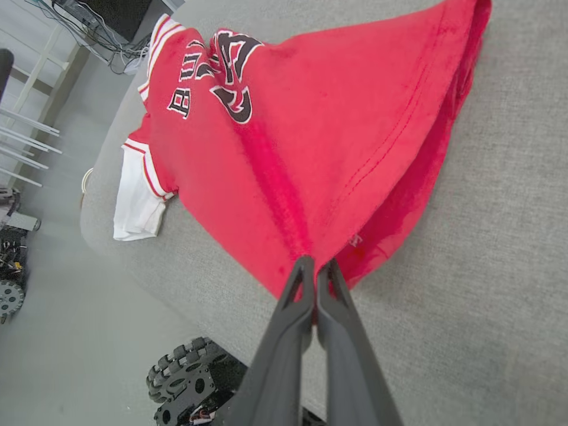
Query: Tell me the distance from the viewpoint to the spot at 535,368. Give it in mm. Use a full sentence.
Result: The camera is separated from the spot at 535,368 by 109 millimeters.
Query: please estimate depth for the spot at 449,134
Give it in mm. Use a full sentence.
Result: The range from the camera to the spot at 449,134 is 152 millimeters.
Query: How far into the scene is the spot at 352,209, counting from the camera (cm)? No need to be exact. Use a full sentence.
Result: The spot at 352,209 lies at roughly 13 centimeters from the camera.
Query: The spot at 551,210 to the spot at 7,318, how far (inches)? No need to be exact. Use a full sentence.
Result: Going straight from the spot at 551,210 to the spot at 7,318 covers 111 inches.
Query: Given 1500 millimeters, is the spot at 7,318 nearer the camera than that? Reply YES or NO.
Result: NO
